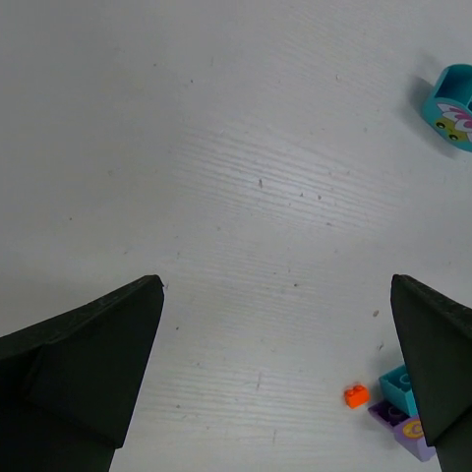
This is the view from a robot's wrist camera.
With y measured upward from the image's bottom edge, which of the printed teal brick near (468,106) or the plain teal brick near (400,383) comes first when sorting by y descending?
A. the plain teal brick
B. the printed teal brick
Answer: B. the printed teal brick
The purple brick near (409,429) lands on which side, left or right, if the image is flipped side-to-side?
A. left
B. right
Answer: A. left
The printed teal brick near (468,106) is not as close as the tiny orange brick near (356,395) to which side edge of the photo, left or right?
A. left
B. right
Answer: A. left
If your eyes travel up the frame, which of the tiny orange brick near (356,395) or the printed teal brick near (468,106) is the final one they meet?
A. the tiny orange brick
B. the printed teal brick
Answer: B. the printed teal brick
Someone facing the camera is told to glance toward the printed teal brick near (468,106). With 12 o'clock straight ahead, should they glance nearer 3 o'clock or 9 o'clock?
A. 9 o'clock
B. 3 o'clock
Answer: A. 9 o'clock
